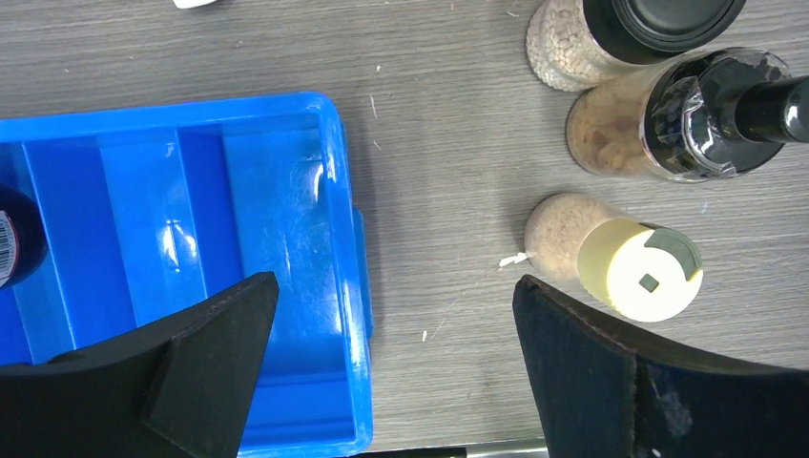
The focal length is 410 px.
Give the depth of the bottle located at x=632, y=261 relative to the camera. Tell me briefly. Maybe 19.4 centimetres.
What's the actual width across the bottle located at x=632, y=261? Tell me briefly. 4.7 centimetres
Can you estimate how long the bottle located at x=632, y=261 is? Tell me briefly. 11.1 centimetres end to end.
